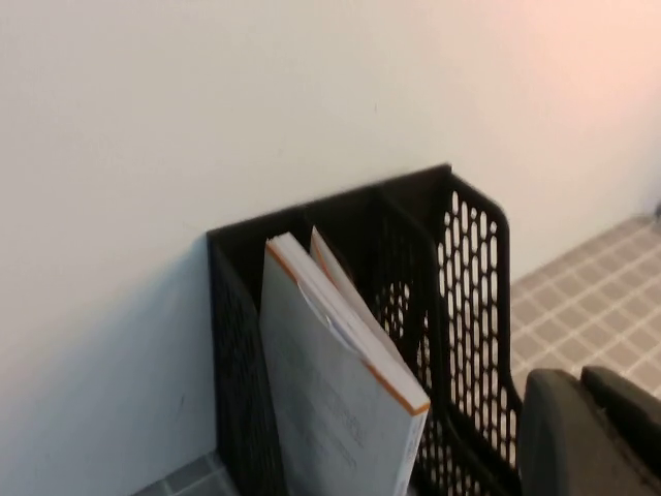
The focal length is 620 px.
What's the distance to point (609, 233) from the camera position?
1015mm

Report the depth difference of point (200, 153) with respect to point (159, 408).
-120mm

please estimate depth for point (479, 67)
588mm

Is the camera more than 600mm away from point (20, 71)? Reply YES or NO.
NO

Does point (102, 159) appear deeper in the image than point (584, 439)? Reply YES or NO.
YES

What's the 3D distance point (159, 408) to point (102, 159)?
262mm

